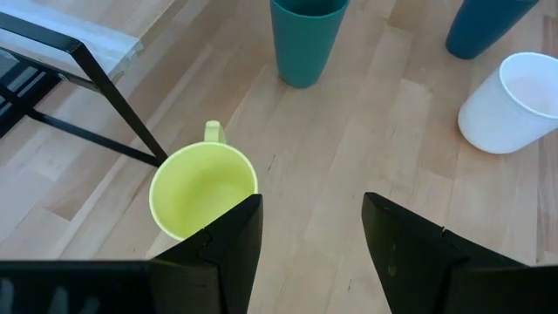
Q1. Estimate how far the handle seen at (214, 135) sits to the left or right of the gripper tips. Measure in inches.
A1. Left by 2.9 inches

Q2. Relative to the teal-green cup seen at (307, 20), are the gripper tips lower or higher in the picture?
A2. Lower

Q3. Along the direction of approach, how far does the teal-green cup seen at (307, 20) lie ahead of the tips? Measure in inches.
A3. 8.1 inches

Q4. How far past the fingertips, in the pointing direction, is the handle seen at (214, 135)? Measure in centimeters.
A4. 15.7 centimeters

